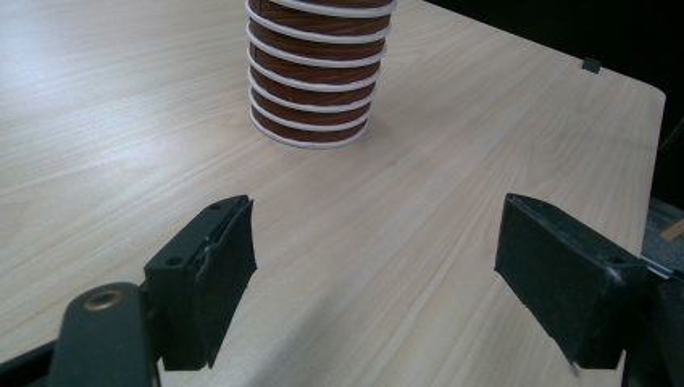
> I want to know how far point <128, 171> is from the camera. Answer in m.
Somewhere near 0.192 meters.
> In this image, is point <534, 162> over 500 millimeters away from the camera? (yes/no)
no
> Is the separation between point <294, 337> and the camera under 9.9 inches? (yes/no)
yes
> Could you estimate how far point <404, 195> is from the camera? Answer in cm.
Close to 21.2 centimeters.
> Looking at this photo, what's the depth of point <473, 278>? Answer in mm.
Estimated at 176 millimeters.
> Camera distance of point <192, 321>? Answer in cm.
Estimated at 6.8 centimeters.
